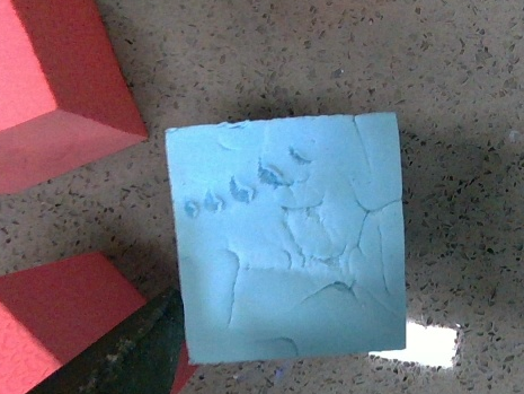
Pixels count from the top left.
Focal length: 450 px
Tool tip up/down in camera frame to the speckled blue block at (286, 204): up
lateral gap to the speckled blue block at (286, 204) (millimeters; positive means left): 19
